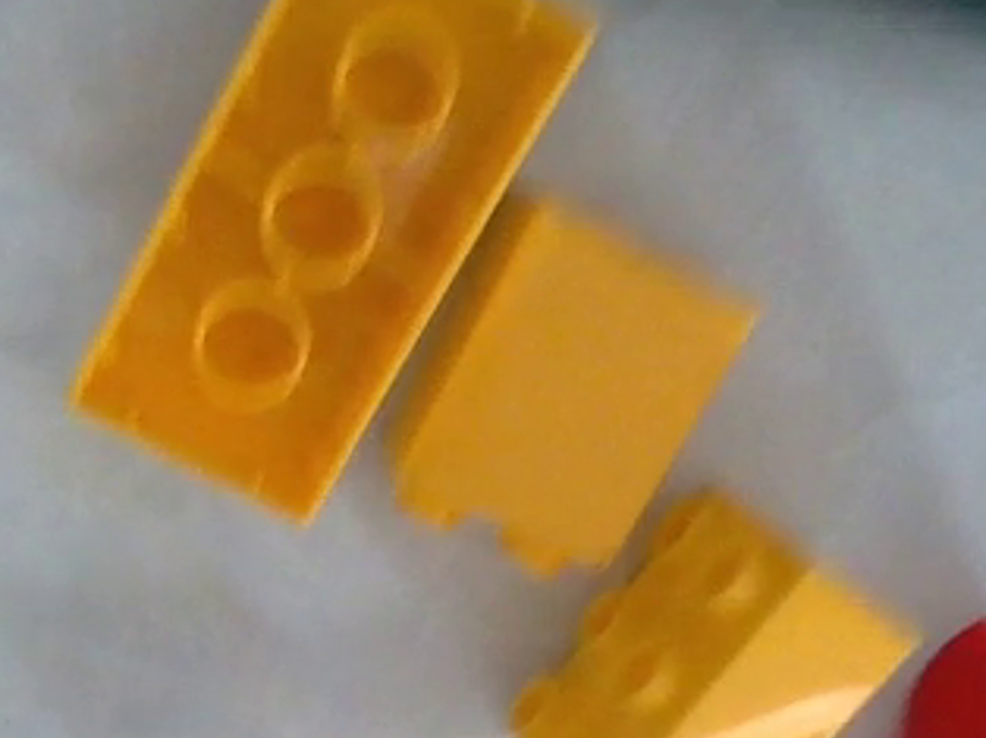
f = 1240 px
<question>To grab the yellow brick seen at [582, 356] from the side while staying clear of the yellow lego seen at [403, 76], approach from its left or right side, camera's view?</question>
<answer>right</answer>
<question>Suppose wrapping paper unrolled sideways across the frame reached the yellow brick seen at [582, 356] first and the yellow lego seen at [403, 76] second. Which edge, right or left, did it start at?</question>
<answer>right</answer>
